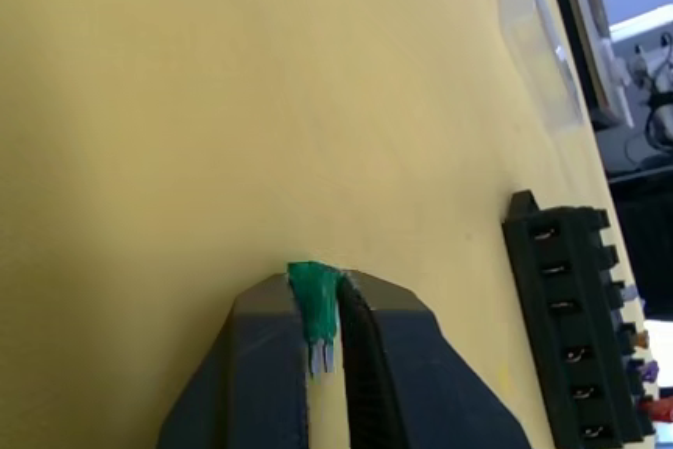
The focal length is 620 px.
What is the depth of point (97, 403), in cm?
7.3
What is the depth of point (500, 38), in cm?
31.9
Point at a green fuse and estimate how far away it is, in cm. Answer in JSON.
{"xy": [315, 279], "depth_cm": 10.5}
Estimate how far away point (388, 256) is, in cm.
14.2
